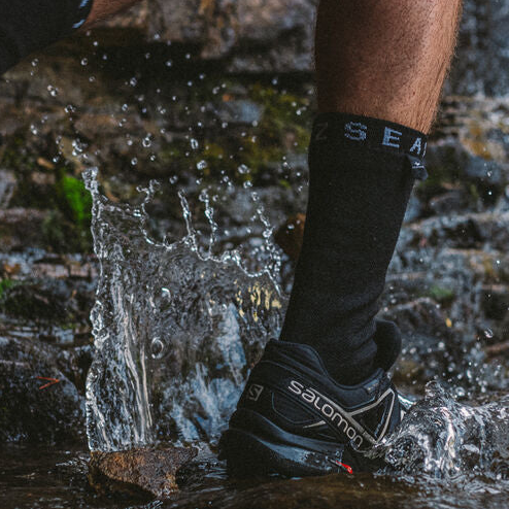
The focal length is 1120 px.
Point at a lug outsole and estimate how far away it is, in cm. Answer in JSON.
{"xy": [277, 456], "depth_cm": 89.3}
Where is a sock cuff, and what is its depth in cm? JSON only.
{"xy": [367, 138], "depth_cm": 91.0}
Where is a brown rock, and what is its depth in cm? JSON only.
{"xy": [139, 471], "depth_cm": 88.0}
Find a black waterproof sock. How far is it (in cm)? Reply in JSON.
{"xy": [351, 235], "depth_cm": 91.7}
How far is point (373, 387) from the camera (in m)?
0.96
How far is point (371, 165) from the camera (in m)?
0.91
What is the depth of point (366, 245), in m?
0.92
